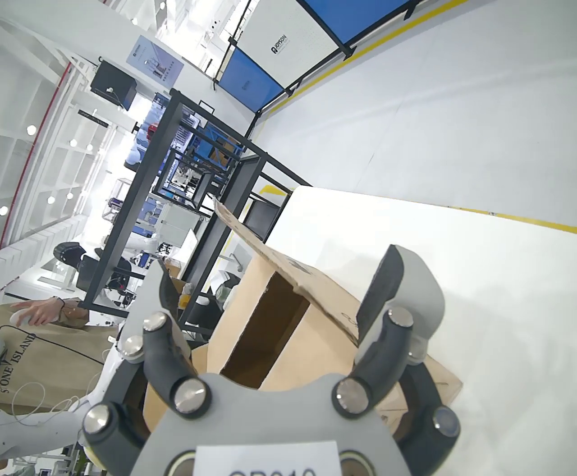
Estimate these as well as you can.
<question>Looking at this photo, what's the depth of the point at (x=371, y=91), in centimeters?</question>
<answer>170.9 cm</answer>
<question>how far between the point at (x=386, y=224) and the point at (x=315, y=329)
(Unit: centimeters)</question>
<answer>25.8 cm</answer>
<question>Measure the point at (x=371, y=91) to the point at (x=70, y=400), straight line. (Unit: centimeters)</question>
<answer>242.9 cm</answer>
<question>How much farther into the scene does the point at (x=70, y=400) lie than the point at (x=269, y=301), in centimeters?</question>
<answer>15.6 cm</answer>
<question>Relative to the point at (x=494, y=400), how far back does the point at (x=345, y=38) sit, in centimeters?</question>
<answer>191.7 cm</answer>
